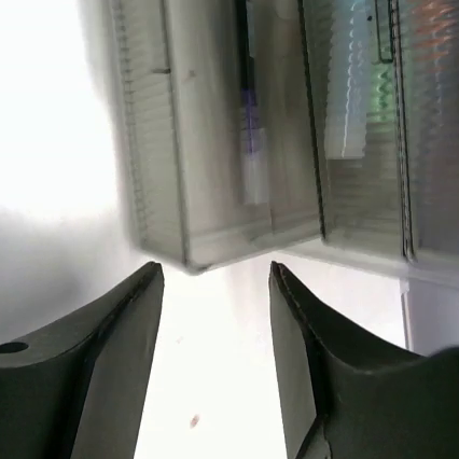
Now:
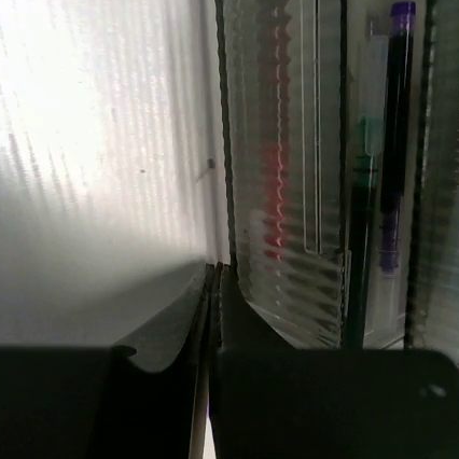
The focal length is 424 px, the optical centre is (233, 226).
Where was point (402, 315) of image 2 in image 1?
[311, 138]
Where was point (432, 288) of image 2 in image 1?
[322, 114]
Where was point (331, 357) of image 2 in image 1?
on the gripper
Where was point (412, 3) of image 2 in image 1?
out of view
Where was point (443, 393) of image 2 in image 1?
on the gripper
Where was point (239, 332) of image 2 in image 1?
on the gripper
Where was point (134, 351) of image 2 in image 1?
on the gripper
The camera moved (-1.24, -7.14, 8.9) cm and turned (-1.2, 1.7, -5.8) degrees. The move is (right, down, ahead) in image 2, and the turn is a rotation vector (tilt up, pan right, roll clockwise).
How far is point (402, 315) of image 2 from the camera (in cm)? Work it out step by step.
Match in image 1: (311, 138)
Lens distortion: small
With the camera's turn undone = (311, 138) rotated by (1.2, -1.7, 5.8) degrees = (307, 137)
Disparity in y = 137 - 315 = -178 px
Pixels from centre = 137 - 226 = -89 px
Depth = (focal length * move down - pixels from centre * move ahead) / disparity = (424 * (-7.14) - (-89) * 8.9) / (-178) = (-3027.36 - (-792.1)) / (-178) = -2235.26 / (-178) = 12.6 cm
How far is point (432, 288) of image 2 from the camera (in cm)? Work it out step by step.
Match in image 1: (322, 114)
Lens distortion: small
With the camera's turn undone = (322, 114) rotated by (1.2, -1.7, 5.8) degrees = (321, 114)
Disparity in y = 114 - 288 = -174 px
Pixels from centre = 114 - 226 = -112 px
Depth = (focal length * move down - pixels from centre * move ahead) / disparity = (424 * (-7.14) - (-112) * 8.9) / (-174) = (-3027.36 - (-996.8)) / (-174) = -2030.56 / (-174) = 11.7 cm
